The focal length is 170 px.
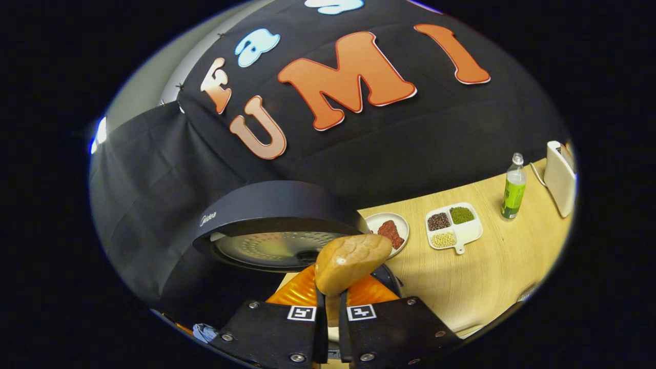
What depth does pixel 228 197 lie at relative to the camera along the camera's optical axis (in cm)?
11.8

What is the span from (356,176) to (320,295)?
568 mm

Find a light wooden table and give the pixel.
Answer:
(491, 266)

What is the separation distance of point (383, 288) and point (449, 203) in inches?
20.08

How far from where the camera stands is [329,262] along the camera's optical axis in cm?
8.3

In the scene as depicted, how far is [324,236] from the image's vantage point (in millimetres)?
182

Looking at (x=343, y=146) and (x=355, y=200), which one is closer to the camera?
(x=343, y=146)

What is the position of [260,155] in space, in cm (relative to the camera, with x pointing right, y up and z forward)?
(-30.6, 16.7, 68.1)

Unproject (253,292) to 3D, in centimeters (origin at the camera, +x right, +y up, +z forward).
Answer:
(-47.1, -74.0, 75.9)

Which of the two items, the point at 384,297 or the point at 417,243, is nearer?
the point at 384,297

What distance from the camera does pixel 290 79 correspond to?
43.1cm

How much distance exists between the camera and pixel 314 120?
0.518 meters

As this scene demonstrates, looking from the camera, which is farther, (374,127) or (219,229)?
(374,127)

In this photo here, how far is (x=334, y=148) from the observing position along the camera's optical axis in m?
0.575

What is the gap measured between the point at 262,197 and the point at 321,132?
49.2cm

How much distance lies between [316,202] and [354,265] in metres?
0.057

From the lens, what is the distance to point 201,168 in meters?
0.762

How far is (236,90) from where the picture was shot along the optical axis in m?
0.482
